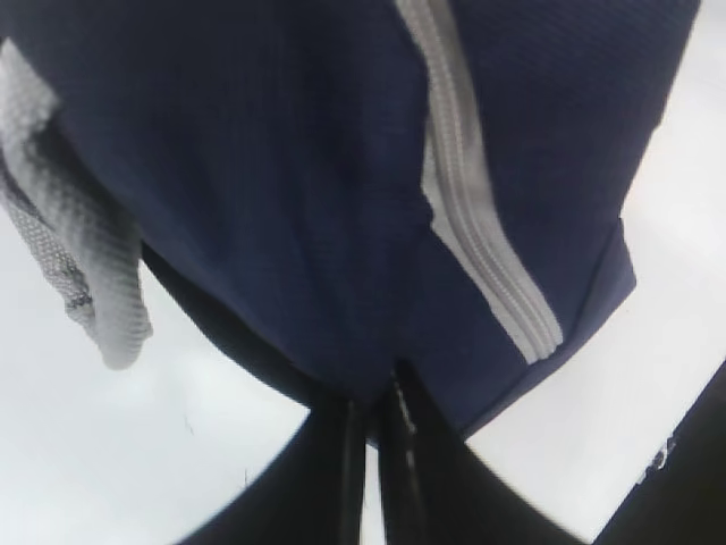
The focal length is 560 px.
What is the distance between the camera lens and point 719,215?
29.7cm

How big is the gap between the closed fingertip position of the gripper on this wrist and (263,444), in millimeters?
209

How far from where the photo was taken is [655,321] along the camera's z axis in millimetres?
292

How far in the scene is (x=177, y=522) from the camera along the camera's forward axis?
0.31 metres

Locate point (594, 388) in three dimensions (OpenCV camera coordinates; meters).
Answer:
(0.120, 0.069, 0.290)

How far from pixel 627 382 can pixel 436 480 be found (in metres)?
0.25

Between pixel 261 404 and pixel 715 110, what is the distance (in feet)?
0.97

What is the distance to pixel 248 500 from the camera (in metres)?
0.07

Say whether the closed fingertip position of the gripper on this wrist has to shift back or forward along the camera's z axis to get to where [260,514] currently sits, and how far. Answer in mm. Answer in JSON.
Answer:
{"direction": "back", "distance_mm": 55}

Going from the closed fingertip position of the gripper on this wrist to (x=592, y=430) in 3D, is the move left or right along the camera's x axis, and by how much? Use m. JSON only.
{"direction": "right", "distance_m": 0.115}

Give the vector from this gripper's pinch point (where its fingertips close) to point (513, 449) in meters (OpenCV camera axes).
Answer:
(0.075, 0.069, 0.170)

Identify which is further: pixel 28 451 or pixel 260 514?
pixel 28 451

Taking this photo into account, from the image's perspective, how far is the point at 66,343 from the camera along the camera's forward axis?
0.34m

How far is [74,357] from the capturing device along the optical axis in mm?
335

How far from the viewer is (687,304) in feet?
0.96

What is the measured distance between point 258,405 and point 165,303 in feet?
0.27

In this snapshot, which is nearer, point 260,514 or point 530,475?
point 260,514

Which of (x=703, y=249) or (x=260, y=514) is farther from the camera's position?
(x=703, y=249)

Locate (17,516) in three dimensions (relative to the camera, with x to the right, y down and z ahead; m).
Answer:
(-0.199, 0.151, 0.323)

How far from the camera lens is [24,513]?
0.32m

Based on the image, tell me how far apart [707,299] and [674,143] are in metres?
0.09

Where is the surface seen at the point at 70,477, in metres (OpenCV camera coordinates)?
(-0.167, 0.128, 0.322)

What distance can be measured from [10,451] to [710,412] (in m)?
0.39

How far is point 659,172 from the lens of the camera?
0.999ft

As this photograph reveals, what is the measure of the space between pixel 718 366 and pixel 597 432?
0.07 metres
